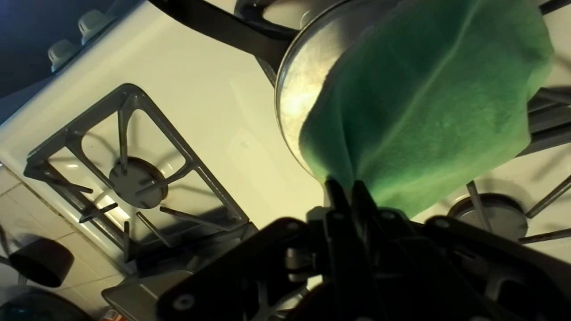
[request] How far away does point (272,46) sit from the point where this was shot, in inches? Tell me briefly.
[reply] 9.3 inches from the camera.
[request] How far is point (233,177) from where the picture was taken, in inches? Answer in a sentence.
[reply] It's about 16.9 inches away.
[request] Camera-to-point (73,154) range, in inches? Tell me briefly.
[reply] Somewhere near 17.2 inches.
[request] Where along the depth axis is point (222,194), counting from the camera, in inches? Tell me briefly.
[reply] 17.5 inches.
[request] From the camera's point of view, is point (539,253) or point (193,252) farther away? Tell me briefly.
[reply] Point (193,252), I'd say.
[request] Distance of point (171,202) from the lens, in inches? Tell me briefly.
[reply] 19.1 inches from the camera.
